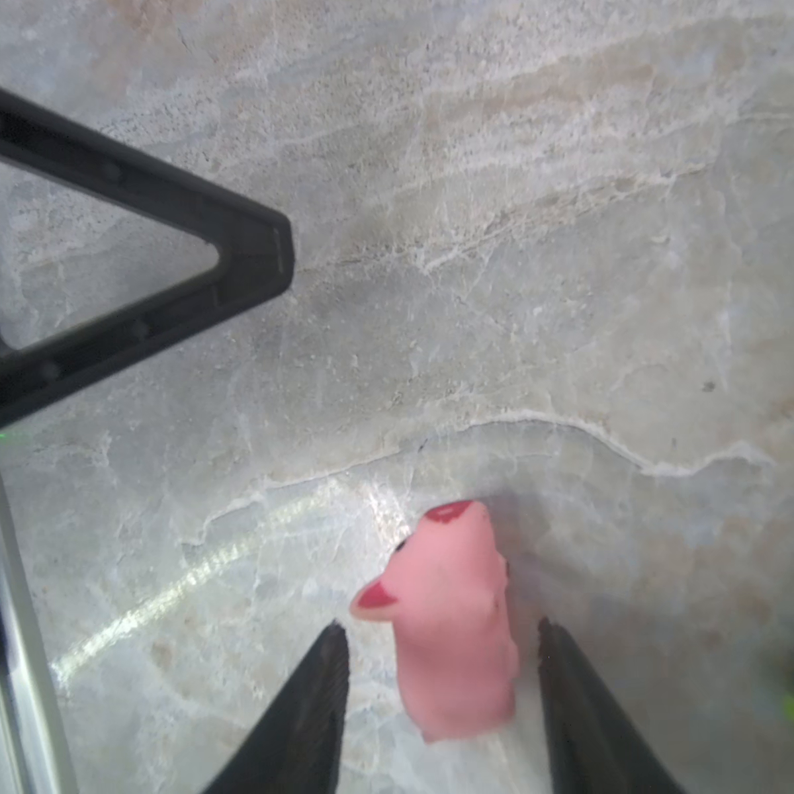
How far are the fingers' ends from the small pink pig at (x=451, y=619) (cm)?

~1.1 cm

